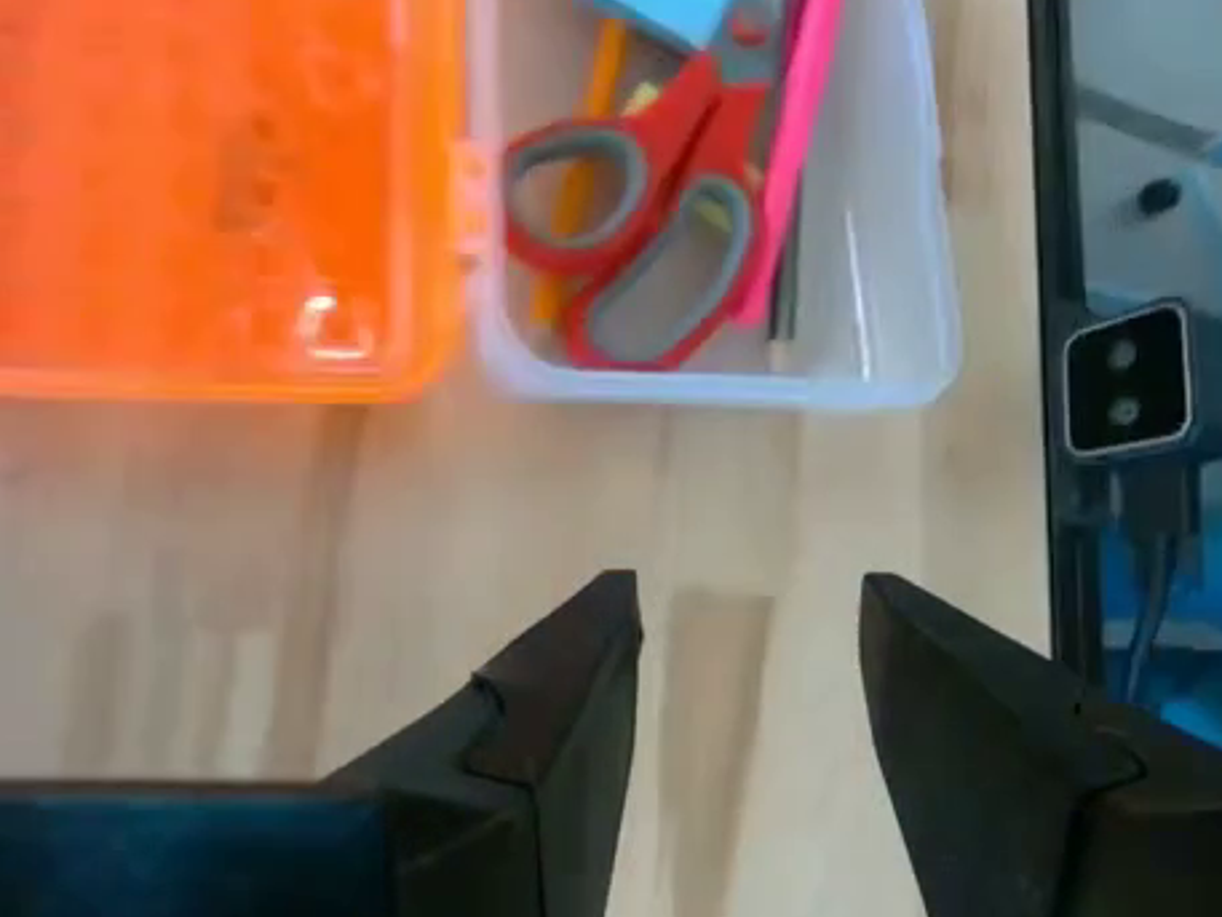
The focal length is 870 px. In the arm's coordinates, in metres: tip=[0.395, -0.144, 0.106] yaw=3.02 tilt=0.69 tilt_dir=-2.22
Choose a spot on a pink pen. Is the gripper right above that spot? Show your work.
Pink pen: pixel (819, 28)
Where the gripper would land: (549, 647)
Gap right in the picture ~ 0.059 m
Gap up in the picture ~ 0.165 m
Picture right, in the arm's axes = (cos(yaw), sin(yaw)) = (cos(3.02), sin(3.02)) = (-0.993, 0.121)
Picture up, in the arm's axes = (-sin(yaw), cos(yaw)) = (-0.121, -0.993)
Move = gap right * picture right + gap up * picture up = 0.059 * (-0.993, 0.121) + 0.165 * (-0.121, -0.993) = (-0.079, -0.157) m
Target = tip + move = (0.395, -0.144) + (-0.079, -0.157) = (0.316, -0.301) m
Length of the move = sqrt((-0.079)**2 + (-0.157)**2) = 0.176 m
Lined up (within 0.02 m)? 0.176 >= 0.02, so no
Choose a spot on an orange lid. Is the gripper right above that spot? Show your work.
Orange lid: pixel (140, 167)
Where the gripper would land: (549, 647)
Gap right in the picture ~ -0.101 m
Gap up in the picture ~ 0.108 m
Picture right, in the arm's axes = (cos(yaw), sin(yaw)) = (cos(3.02), sin(3.02)) = (-0.993, 0.121)
Picture up, in the arm's axes = (-sin(yaw), cos(yaw)) = (-0.121, -0.993)
Move = gap right * picture right + gap up * picture up = -0.101 * (-0.993, 0.121) + 0.108 * (-0.121, -0.993) = (0.087, -0.119) m
Target = tip + move = (0.395, -0.144) + (0.087, -0.119) = (0.482, -0.263) m
Length of the move = sqrt(0.087**2 + (-0.119)**2) = 0.147 m
Lined up (within 0.02 m)? 0.147 >= 0.02, so no
